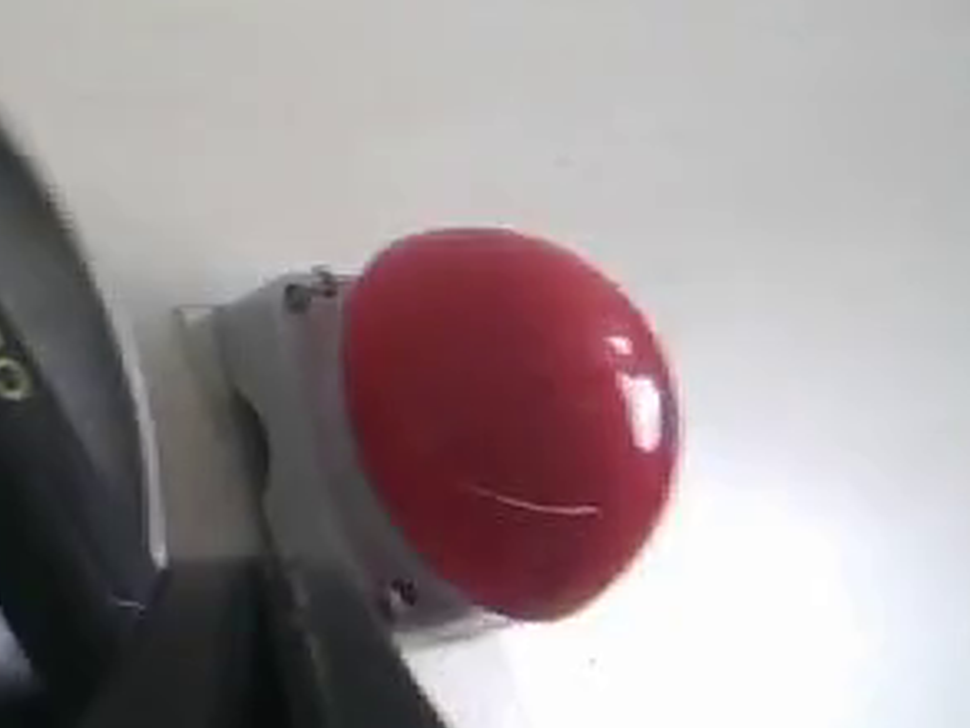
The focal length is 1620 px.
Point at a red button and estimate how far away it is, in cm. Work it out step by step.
Location: (511, 405)
Endpoints: (511, 233), (511, 613)
Size in pixels = 613 − 233 = 380 px
Actual size ≈ 8.0 cm
Depth = focal length × actual size ÷ size in pixels = 1620 × 8.0 ÷ 380 = 34.1 cm
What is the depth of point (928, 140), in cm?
72.7
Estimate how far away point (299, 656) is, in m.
0.098
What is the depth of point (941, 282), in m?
0.678
